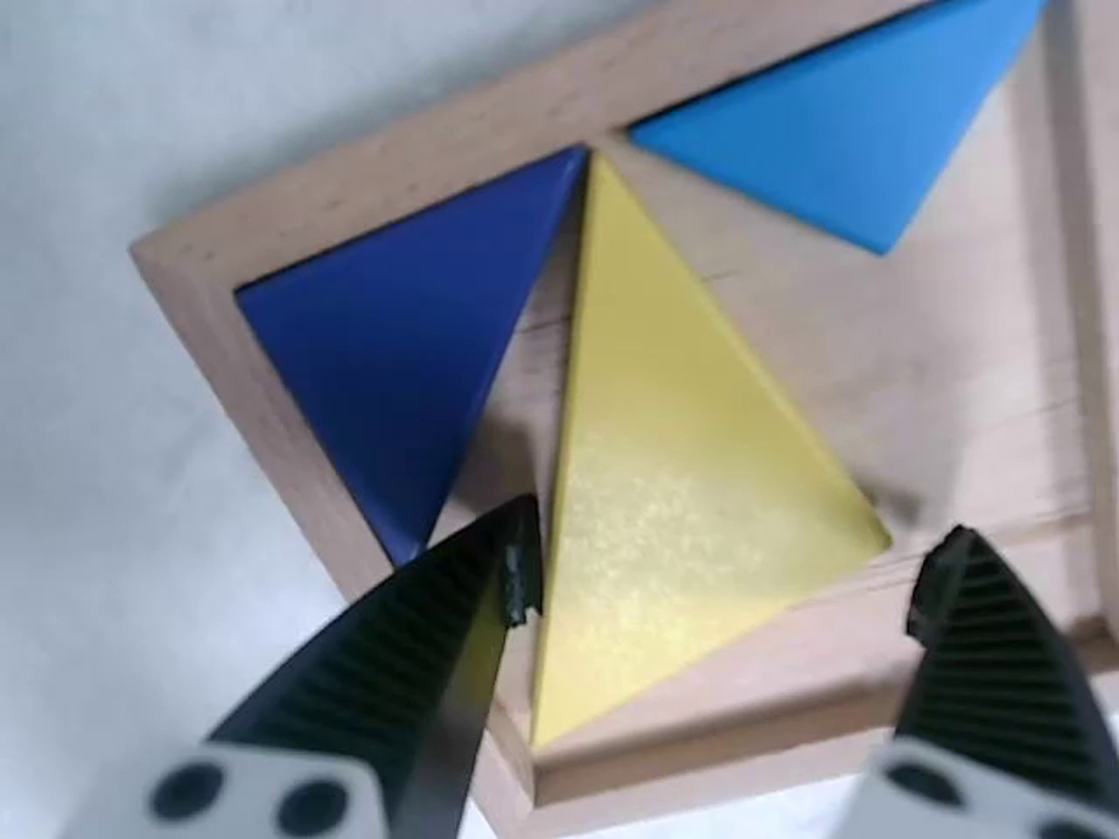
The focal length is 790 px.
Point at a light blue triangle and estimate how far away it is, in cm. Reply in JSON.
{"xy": [855, 105], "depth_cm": 9.4}
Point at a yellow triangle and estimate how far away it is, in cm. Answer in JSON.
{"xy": [681, 472], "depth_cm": 11.9}
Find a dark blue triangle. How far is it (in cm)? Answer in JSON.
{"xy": [394, 352], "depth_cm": 11.2}
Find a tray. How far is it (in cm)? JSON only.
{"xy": [437, 147], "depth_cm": 10.1}
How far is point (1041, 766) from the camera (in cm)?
7.7
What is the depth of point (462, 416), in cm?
11.6
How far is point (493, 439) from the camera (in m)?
0.124
